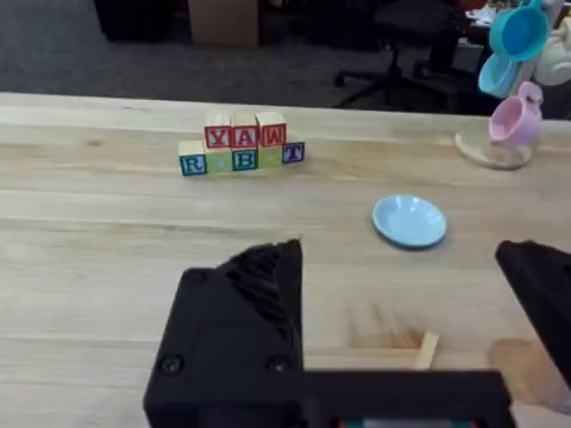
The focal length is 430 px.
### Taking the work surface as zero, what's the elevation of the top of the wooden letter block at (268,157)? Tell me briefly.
Its top is 2.4 centimeters up.

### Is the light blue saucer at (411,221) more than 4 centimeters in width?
Yes

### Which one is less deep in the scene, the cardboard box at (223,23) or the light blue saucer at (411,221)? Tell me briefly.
The light blue saucer, I think.

